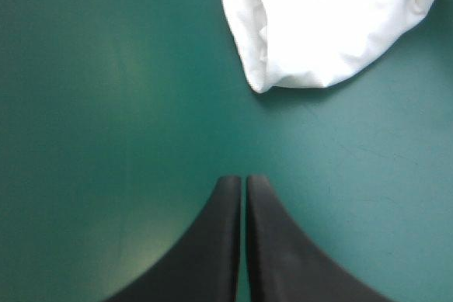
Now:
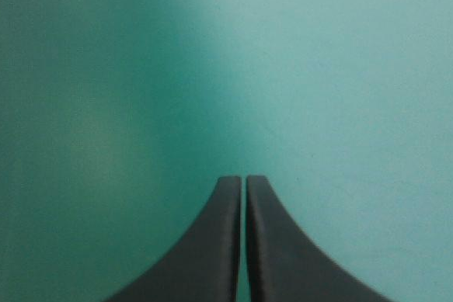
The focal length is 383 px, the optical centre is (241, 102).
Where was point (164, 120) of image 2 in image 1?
[234, 91]
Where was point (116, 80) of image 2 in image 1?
[198, 56]
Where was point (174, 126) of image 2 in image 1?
[242, 96]
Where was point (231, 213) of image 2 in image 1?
on the gripper
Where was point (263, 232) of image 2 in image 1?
on the gripper
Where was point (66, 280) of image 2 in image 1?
[170, 191]
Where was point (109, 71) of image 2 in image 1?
[192, 48]
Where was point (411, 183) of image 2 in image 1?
[402, 154]
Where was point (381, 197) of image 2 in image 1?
[381, 161]
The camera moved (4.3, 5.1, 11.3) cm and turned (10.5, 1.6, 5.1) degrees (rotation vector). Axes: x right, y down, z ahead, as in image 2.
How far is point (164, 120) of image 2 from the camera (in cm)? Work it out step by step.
Match in image 1: (234, 91)
Lens distortion: small
Without the rotation = (234, 91) rotated by (-10.5, -1.6, -5.1) degrees = (225, 163)
Parallax in x = 225 - 164 = 61 px
Pixels from centre = 225 - 241 = -16 px
Depth = (focal length * move right - pixels from centre * move ahead) / parallax = (383 * 4.3 - (-16) * 11.3) / 61 = (1646.9 - (-180.8)) / 61 = 1827.7 / 61 = 30.0 cm
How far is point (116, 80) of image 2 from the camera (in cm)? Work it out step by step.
Match in image 1: (198, 56)
Lens distortion: small
Without the rotation = (198, 56) rotated by (-10.5, -1.6, -5.1) degrees = (187, 131)
Parallax in x = 187 - 116 = 71 px
Pixels from centre = 187 - 241 = -54 px
Depth = (focal length * move right - pixels from centre * move ahead) / parallax = (383 * 4.3 - (-54) * 11.3) / 71 = (1646.9 - (-610.2)) / 71 = 2257.1 / 71 = 31.8 cm
